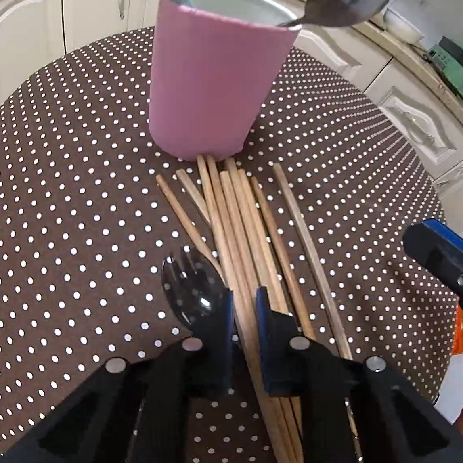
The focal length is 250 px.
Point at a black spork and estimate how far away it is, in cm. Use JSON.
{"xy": [191, 290], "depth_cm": 13.0}
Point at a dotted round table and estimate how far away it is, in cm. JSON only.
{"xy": [38, 205], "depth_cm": 12.0}
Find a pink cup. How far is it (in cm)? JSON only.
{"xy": [208, 84], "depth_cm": 11.2}
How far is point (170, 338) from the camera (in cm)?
12.1
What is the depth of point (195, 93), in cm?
11.8
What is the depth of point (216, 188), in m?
0.159
